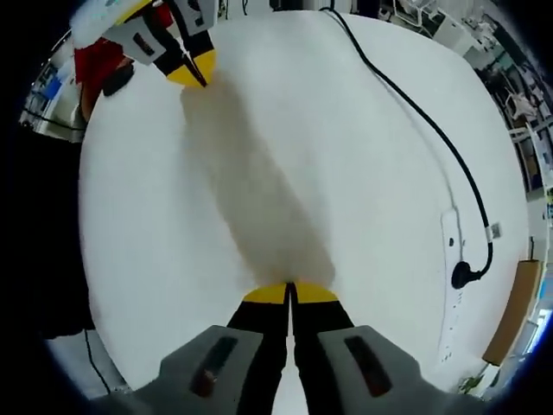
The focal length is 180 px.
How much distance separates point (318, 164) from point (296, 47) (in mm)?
195

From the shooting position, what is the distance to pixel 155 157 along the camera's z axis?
0.17 m

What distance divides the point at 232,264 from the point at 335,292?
96 mm

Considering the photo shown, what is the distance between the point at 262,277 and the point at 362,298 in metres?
0.10

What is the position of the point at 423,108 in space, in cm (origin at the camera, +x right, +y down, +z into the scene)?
(20.2, -13.8, 18.3)

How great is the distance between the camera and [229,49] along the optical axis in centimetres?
19.6

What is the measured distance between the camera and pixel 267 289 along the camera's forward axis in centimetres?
9.8

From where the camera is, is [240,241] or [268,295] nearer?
[268,295]

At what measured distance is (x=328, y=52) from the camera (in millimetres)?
195

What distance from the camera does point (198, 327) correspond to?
139mm

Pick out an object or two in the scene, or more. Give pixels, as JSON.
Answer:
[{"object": "cable", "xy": [419, 110]}, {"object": "white power strip", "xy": [448, 285]}]

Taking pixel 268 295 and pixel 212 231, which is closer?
pixel 268 295

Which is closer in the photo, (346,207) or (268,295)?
(268,295)

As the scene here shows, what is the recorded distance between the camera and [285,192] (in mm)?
162

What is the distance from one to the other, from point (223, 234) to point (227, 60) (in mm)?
233

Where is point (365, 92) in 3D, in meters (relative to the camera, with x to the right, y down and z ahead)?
(0.099, -0.138, 0.183)

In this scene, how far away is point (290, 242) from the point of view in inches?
6.11

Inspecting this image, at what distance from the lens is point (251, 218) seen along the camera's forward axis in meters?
0.16
